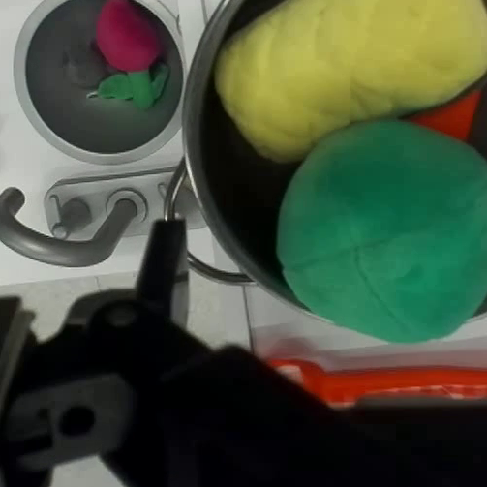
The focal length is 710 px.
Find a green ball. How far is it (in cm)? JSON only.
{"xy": [392, 218], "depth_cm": 16.8}
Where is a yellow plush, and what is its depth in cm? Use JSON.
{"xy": [387, 34], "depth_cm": 18.5}
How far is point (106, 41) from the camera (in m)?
0.628
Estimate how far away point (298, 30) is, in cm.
19.5
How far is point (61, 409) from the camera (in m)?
0.113
